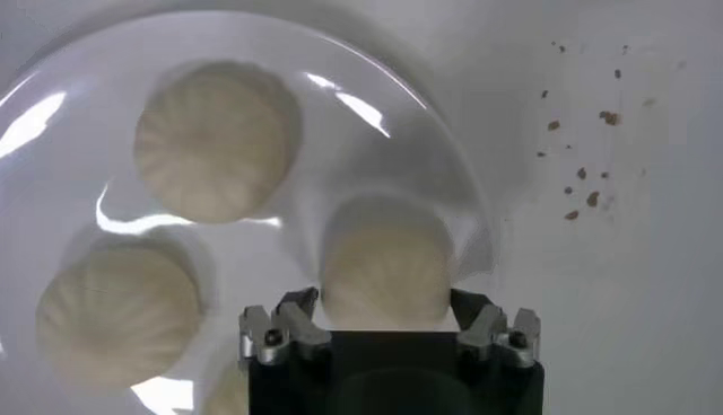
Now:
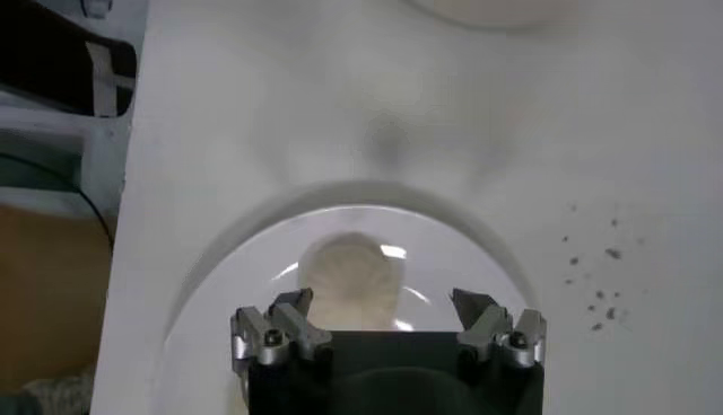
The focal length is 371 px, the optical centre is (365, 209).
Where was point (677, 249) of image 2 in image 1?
[698, 115]
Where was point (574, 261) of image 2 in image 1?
[553, 125]
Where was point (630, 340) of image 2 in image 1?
[615, 233]
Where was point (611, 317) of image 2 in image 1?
[594, 203]
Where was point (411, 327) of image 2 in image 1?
[317, 207]
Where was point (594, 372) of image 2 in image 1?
[562, 272]
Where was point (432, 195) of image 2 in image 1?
[352, 20]
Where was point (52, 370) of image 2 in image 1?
hidden
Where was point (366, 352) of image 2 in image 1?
on the gripper
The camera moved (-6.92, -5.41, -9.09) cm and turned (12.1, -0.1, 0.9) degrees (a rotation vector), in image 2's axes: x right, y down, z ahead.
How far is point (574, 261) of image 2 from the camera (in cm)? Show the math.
In image 1: (553, 125)
Lens distortion: small
Corrected for the turn = (553, 125) rotated by (-12.1, 0.1, -0.9) degrees = (548, 202)
Parallax in y = 202 - 261 = -59 px
Pixels from centre = 202 - 209 = -7 px
Depth = (focal length · move down - pixels from centre · move ahead) / parallax = (371 · (-5.41) - (-7) · (-9.09)) / (-59) = (-2007.11 - 63.63) / (-59) = -2070.74 / (-59) = 35.1 cm
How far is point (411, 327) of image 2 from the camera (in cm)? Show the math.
In image 1: (317, 207)
Lens distortion: small
Corrected for the turn = (317, 207) rotated by (-12.1, 0.1, -0.9) degrees = (317, 287)
Parallax in x = 317 - 411 = -94 px
Pixels from centre = 317 - 365 = -48 px
Depth = (focal length · move right - pixels from centre · move ahead) / parallax = (371 · (-6.92) - (-48) · (-9.09)) / (-94) = (-2567.32 - 436.32) / (-94) = -3003.64 / (-94) = 32.0 cm
